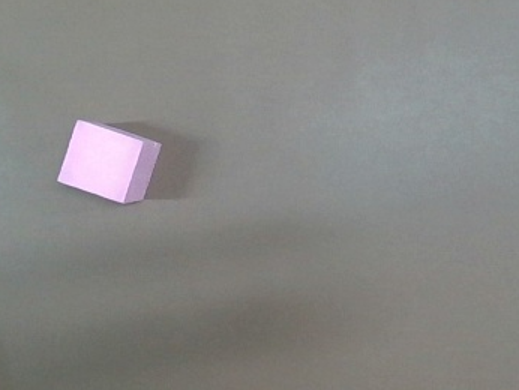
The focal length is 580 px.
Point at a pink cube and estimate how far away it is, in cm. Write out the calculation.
Pixel: (110, 162)
Endpoints: (98, 194), (120, 130)
Size in the image = sqrt((120 - 98)**2 + (194 - 130)**2) = 68 px
Physical size ~ 6.1 cm
Distance = focal length * physical size / size in the image = 580 * 6.1 / 68 = 52.0 cm
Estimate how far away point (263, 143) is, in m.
0.576
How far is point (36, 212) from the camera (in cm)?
58.0
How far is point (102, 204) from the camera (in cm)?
57.9
